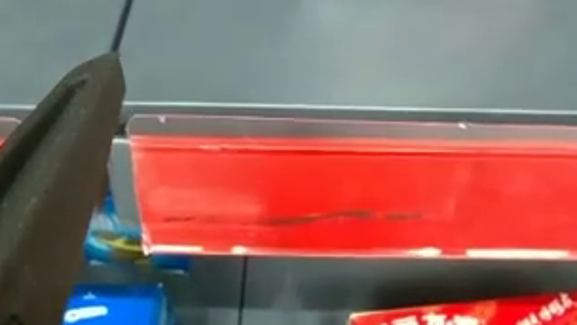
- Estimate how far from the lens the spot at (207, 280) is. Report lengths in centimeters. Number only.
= 58.3
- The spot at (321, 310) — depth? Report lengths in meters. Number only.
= 0.564
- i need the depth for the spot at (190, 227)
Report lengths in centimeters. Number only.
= 20.1
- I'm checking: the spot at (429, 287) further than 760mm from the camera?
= nope
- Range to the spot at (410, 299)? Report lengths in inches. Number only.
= 22.1
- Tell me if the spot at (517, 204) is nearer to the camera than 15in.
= yep
